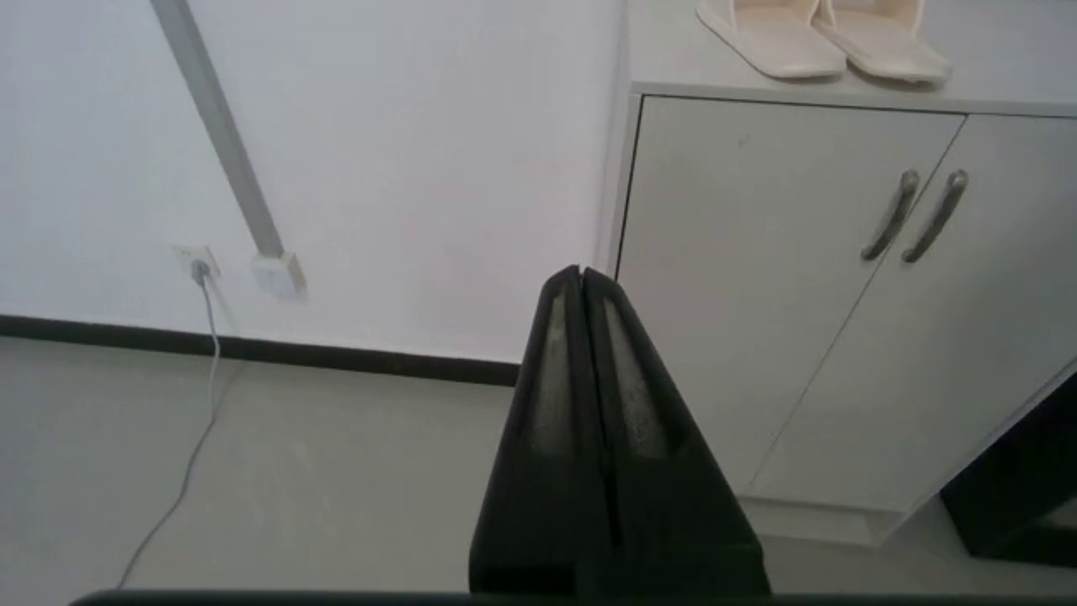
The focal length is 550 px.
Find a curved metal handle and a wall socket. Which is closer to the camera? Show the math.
Curved metal handle: at (911, 177), depth: about 39.7 cm
Wall socket: at (189, 253), depth: about 84.5 cm
Depths: 39.7 < 84.5
Answer: curved metal handle
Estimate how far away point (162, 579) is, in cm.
75.5
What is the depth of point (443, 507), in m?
0.832
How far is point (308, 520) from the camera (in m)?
0.816
